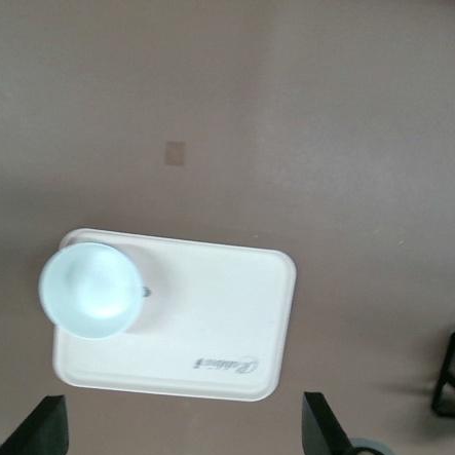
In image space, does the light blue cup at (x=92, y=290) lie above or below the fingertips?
above

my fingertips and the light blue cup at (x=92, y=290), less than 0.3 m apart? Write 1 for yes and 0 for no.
0

